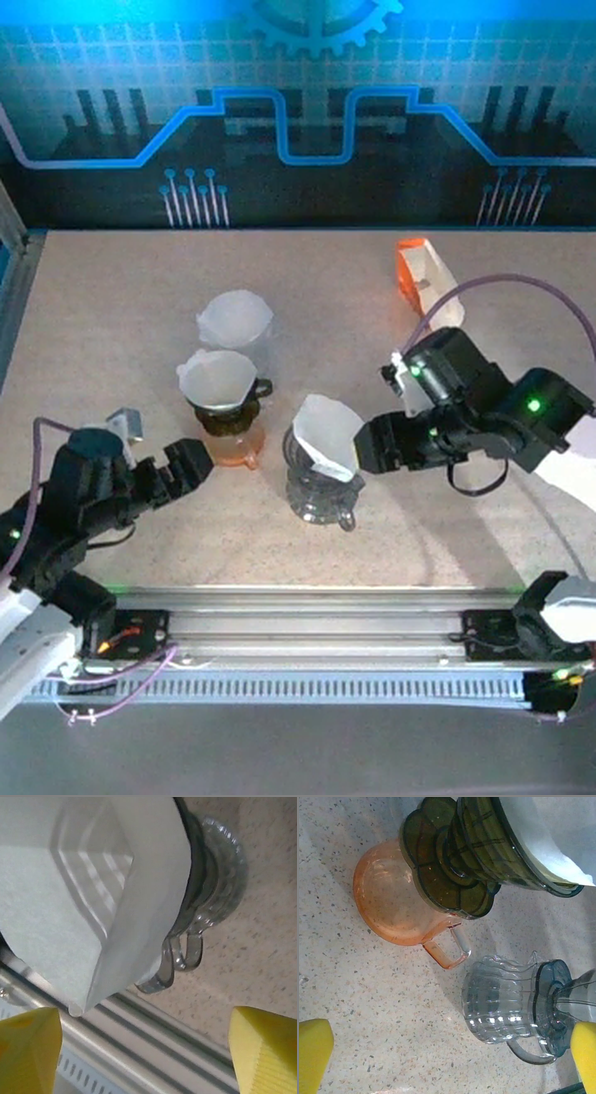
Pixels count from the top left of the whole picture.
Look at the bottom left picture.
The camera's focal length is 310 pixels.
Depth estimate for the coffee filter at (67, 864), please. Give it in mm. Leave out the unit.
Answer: 100
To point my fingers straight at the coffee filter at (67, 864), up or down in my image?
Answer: up
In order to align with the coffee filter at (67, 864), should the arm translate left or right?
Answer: left
